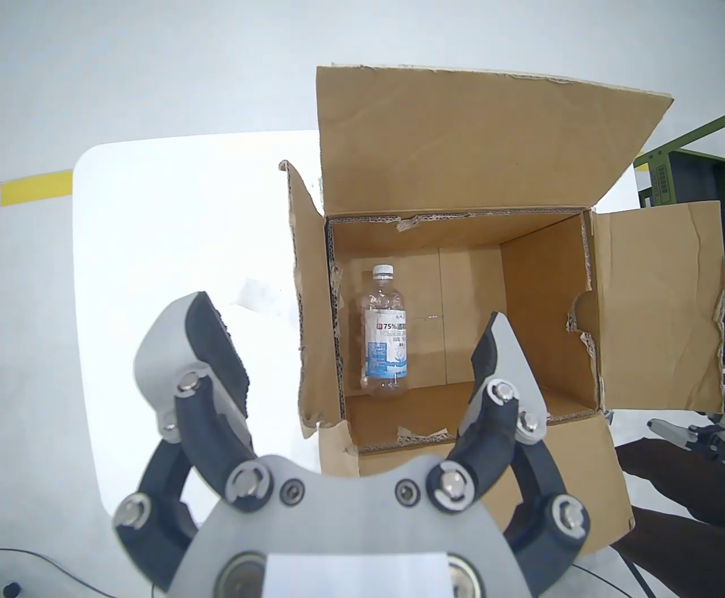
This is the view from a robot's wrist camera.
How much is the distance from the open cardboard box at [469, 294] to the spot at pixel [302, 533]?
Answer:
44.7 cm
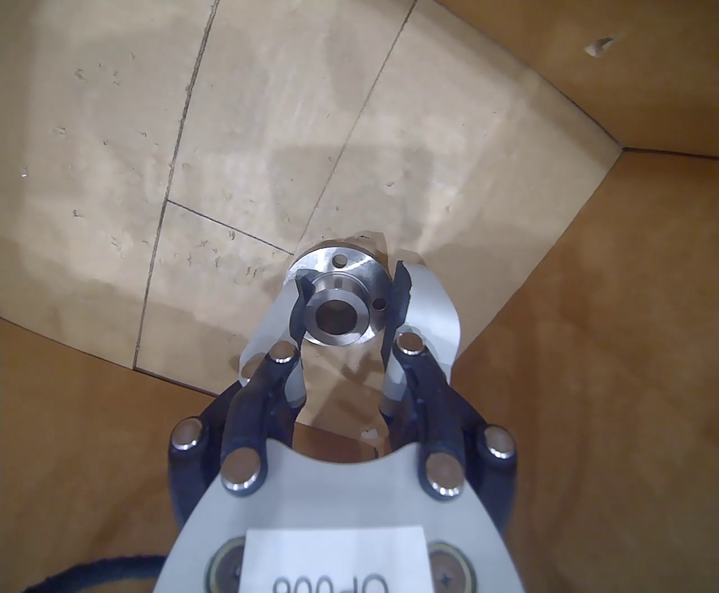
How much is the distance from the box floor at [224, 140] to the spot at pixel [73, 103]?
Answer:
6.2 cm
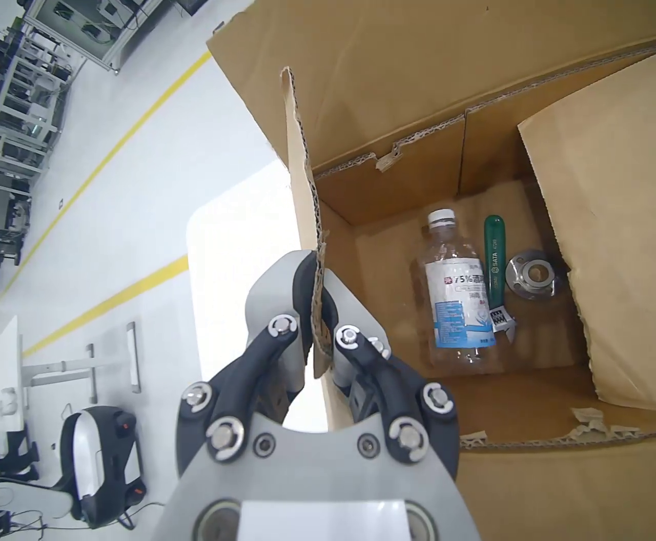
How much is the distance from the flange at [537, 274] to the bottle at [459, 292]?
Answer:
10.5 cm
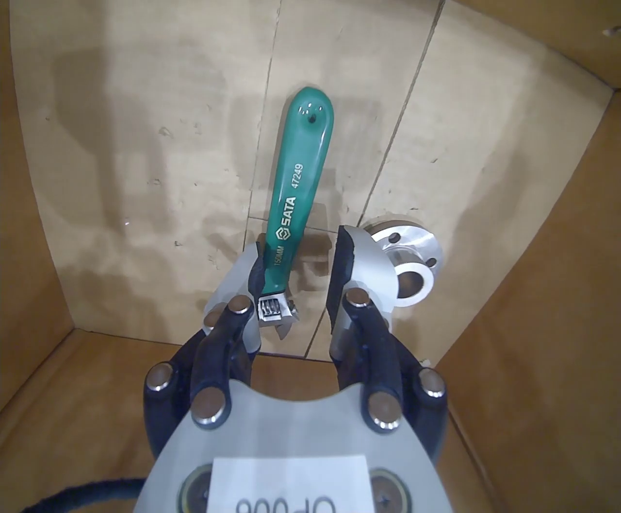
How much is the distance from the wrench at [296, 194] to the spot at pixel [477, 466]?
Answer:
20.6 cm
